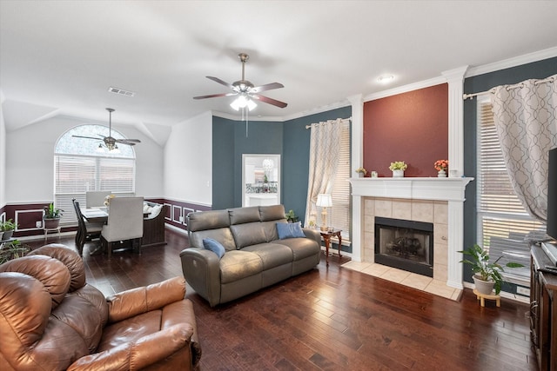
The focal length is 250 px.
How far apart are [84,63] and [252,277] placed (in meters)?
3.67

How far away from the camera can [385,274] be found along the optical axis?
3.95m

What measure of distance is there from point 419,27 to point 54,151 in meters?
8.15

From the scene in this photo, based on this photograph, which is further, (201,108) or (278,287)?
(201,108)

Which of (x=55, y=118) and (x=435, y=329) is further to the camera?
(x=55, y=118)

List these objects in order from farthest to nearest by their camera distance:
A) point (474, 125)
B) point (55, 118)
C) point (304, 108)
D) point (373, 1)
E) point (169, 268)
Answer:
point (55, 118) > point (304, 108) > point (169, 268) > point (474, 125) > point (373, 1)

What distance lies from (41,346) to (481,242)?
4.51m

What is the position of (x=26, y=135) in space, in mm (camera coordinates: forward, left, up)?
(5953, 6039, 1210)

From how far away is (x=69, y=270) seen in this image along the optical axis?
5.39ft

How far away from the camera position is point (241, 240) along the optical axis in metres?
3.82

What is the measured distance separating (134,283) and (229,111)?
3927 mm

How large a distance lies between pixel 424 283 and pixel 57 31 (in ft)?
18.1

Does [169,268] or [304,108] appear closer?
[169,268]

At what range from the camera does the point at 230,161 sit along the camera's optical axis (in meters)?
5.92

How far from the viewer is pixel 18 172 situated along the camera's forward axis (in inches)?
231

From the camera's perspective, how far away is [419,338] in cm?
237

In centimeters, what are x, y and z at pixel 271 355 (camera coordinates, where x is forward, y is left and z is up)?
(213, 6, -146)

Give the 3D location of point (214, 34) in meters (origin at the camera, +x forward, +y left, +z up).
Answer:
(2.67, 0.69, 1.63)

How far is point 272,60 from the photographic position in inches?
127

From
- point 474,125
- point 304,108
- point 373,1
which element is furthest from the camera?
point 304,108

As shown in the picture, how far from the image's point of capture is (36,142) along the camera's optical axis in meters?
6.09

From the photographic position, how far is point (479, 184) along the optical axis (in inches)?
135

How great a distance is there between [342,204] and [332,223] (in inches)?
18.3
